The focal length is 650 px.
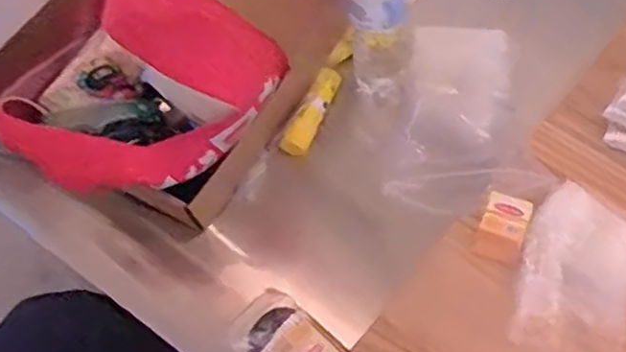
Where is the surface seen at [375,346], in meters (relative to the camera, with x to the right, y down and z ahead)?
(0.060, 0.157, 0.595)

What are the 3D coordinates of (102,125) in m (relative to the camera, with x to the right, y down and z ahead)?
(-0.189, -0.048, 0.658)

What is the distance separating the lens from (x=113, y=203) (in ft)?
2.553

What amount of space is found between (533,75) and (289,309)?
0.637m

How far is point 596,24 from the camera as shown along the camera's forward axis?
3.248 ft

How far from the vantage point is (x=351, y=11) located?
68.9cm

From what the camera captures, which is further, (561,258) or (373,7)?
(373,7)

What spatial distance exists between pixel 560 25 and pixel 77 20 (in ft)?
2.274

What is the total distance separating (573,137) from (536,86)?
39.4 centimetres

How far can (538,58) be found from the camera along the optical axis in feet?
3.342

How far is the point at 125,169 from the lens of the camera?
62.6 centimetres

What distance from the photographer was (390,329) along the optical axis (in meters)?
0.599

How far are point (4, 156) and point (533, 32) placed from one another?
755 mm

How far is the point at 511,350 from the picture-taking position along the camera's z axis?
56.6 centimetres

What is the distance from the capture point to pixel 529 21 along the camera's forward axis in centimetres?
99.1

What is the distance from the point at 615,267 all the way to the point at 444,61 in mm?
306

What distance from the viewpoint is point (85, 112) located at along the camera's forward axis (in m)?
0.660

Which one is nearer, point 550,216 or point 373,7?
point 550,216

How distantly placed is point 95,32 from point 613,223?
0.549 metres

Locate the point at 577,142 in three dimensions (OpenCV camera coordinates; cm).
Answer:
(29.0, -3.7, 66.8)
